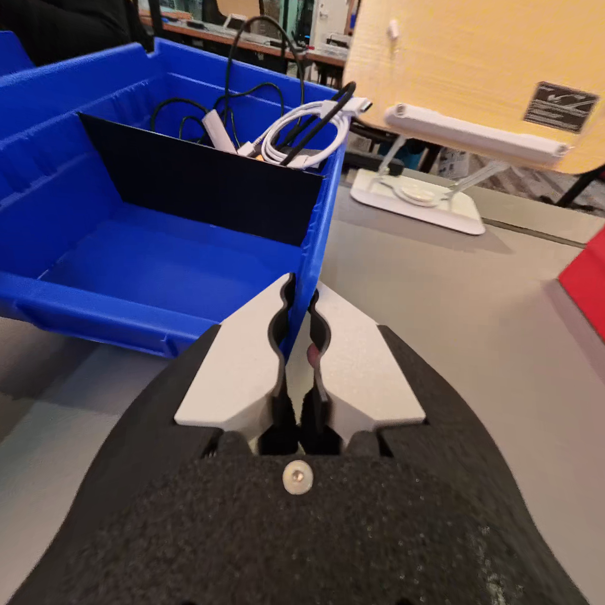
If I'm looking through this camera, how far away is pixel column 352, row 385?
Roughly 7.2 cm

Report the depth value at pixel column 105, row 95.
Roughly 21.4 cm

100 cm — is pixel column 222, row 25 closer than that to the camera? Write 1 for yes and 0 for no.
0

